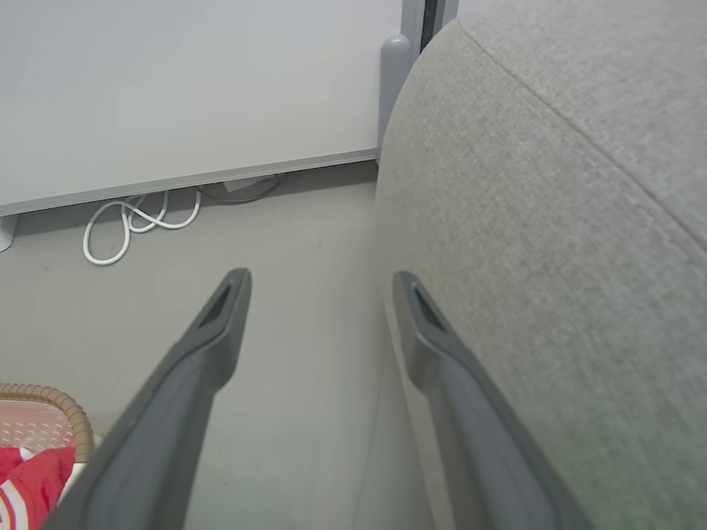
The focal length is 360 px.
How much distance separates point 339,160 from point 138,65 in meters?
0.31

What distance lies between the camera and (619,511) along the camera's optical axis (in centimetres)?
8.6

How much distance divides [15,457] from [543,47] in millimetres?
505

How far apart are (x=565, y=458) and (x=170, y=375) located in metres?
0.10

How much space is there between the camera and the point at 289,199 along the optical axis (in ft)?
2.07

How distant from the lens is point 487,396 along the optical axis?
6.8 cm

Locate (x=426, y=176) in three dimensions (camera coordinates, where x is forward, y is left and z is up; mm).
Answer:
(196, -39, 48)

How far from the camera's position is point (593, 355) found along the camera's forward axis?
3.89 inches

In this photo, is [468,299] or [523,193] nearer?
[523,193]

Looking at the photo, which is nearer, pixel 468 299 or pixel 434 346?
pixel 434 346

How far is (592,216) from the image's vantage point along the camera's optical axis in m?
0.11

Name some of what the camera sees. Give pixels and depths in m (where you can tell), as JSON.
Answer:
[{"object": "pale wall", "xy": [115, 89], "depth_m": 0.430}, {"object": "white cable", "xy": [127, 232]}]

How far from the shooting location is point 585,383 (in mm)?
99

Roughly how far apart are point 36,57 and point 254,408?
48.8 cm

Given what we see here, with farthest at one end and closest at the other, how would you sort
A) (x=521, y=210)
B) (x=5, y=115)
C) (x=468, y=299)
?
(x=5, y=115) > (x=468, y=299) > (x=521, y=210)

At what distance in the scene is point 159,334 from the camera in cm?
45.1

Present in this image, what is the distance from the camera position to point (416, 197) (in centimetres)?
20.9

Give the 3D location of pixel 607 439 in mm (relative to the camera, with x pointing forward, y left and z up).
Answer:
(92, -63, -43)
